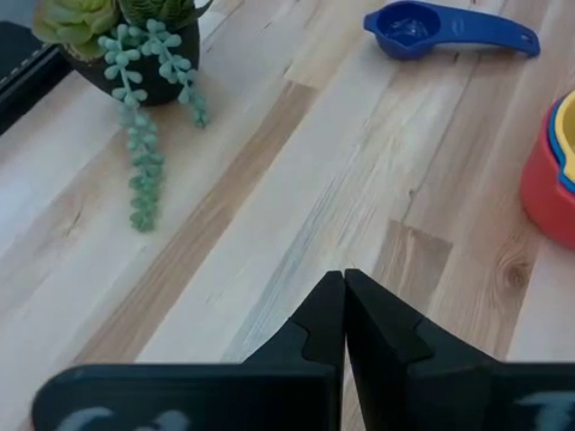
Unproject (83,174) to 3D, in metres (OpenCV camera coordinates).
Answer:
(-0.153, -0.031, 0.298)

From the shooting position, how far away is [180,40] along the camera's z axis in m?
0.27

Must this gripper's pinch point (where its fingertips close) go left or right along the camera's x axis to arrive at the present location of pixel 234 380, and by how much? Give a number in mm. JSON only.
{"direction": "left", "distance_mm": 20}

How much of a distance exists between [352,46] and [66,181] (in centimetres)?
25.1

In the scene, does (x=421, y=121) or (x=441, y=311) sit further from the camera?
(x=421, y=121)

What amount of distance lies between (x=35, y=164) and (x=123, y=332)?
168 mm

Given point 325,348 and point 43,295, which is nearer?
point 325,348

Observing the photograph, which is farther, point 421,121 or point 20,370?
point 421,121

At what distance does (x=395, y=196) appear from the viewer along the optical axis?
0.25m

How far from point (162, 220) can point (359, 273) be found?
0.632 feet

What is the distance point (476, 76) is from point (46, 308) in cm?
33.8

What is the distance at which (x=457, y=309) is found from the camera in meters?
0.21

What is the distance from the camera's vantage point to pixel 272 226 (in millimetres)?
250

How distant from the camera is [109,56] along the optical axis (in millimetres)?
261

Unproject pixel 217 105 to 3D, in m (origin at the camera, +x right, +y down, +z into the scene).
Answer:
(-0.055, -0.087, 0.313)

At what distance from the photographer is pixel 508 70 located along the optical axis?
286 mm

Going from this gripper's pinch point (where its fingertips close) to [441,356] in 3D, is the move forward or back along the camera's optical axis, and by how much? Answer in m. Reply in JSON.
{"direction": "back", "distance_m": 0.050}

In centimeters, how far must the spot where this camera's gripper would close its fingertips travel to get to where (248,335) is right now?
12.4

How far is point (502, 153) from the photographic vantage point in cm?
25.0

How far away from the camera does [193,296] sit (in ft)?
0.77

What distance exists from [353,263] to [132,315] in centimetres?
13.6

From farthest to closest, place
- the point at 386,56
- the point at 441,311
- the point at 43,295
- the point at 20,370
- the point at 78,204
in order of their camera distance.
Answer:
the point at 386,56
the point at 78,204
the point at 43,295
the point at 20,370
the point at 441,311

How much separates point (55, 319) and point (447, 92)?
0.31 m

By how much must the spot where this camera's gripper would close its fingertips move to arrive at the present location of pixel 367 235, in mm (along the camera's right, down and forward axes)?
(34, -8, 128)

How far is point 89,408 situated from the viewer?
1.46 inches

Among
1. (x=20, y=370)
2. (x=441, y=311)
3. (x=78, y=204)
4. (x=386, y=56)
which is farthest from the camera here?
(x=386, y=56)

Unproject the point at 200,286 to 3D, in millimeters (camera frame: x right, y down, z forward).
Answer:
(-52, 43, 237)
